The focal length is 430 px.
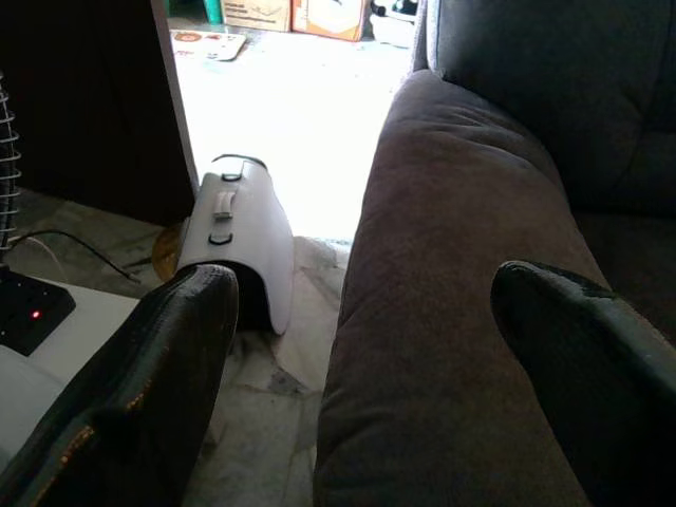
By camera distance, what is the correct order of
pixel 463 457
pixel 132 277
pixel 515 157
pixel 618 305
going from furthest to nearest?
1. pixel 132 277
2. pixel 515 157
3. pixel 463 457
4. pixel 618 305

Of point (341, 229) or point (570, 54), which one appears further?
point (341, 229)

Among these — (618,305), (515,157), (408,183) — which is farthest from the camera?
(515,157)

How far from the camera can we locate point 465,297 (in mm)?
312

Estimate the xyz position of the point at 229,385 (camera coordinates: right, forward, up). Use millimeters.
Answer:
(-235, 883, -270)

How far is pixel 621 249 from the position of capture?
1.917 ft

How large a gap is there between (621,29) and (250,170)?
75.1 centimetres

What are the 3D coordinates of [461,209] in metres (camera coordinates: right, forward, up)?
(0.108, 0.393, 0.041)

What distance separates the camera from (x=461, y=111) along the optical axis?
57.3cm

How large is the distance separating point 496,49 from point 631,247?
0.33 meters

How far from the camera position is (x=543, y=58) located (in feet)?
1.86

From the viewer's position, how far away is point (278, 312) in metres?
0.93

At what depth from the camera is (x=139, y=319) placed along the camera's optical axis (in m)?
0.07

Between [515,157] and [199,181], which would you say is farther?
[199,181]

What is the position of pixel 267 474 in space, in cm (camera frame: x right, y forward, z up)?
(-13.8, 77.4, -40.1)

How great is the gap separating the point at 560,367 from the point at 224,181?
37.93 inches

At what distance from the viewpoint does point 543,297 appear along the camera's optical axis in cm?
8.4

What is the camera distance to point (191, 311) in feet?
0.25

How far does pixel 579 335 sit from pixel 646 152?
676 mm

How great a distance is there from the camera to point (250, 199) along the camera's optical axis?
93.2 centimetres

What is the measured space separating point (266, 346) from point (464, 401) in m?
0.73

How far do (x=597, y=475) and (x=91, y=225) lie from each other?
1.34 metres

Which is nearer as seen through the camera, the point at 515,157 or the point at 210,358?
the point at 210,358
